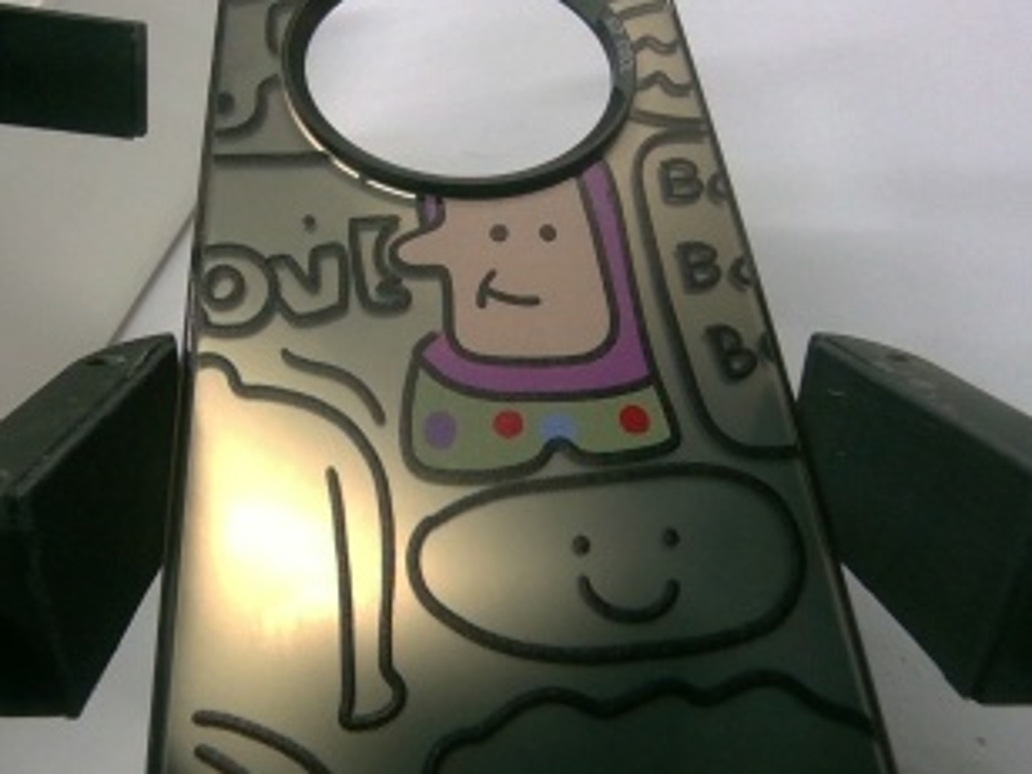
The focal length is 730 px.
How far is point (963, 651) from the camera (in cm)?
7.1
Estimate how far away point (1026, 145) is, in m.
0.142
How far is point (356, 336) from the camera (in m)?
0.085
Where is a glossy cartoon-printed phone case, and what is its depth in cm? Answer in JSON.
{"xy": [504, 591], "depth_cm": 7.4}
